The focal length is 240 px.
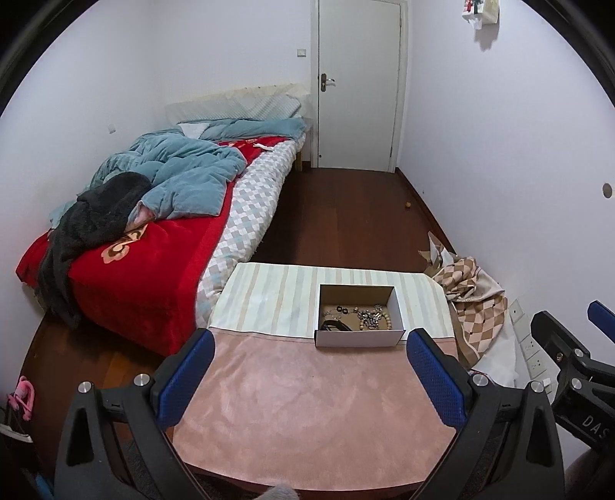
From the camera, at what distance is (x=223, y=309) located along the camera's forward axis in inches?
21.07

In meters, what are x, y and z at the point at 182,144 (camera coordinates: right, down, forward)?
(-0.649, -0.597, 0.976)

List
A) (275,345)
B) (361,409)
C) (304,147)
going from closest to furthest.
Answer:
(361,409) < (275,345) < (304,147)

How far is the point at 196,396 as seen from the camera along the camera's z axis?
37.1 centimetres

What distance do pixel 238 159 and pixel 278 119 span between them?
3.992 feet

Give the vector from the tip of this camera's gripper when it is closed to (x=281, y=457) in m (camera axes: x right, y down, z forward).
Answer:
(-0.047, 0.302, 0.167)

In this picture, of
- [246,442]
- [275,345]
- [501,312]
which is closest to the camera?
[246,442]

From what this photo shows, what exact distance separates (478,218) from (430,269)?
42.8cm

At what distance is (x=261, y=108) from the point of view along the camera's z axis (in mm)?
1860

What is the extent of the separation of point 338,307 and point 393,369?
0.193 m

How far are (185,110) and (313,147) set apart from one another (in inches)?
57.93

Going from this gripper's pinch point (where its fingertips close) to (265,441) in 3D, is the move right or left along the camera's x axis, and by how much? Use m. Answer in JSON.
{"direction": "left", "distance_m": 0.076}

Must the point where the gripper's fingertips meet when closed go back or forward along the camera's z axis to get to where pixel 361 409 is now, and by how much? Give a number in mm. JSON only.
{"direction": "forward", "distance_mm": 238}

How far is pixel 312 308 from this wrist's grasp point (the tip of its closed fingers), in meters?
0.423

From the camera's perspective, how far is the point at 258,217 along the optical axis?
0.836 meters

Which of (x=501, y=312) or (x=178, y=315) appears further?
(x=501, y=312)

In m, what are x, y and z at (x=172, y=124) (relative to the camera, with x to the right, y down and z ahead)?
(-1.497, -1.497, 1.947)

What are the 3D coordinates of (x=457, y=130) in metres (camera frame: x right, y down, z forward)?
(0.920, -0.811, 1.082)

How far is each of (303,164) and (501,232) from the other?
2044 millimetres

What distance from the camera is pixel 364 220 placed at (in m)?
1.638

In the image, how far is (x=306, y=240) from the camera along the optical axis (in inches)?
57.19

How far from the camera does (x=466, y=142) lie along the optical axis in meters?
1.025

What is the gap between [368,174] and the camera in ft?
7.540

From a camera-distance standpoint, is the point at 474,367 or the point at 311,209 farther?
the point at 311,209

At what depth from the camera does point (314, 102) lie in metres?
1.914

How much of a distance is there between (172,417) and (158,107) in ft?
9.916

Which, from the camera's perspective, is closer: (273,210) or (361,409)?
(361,409)
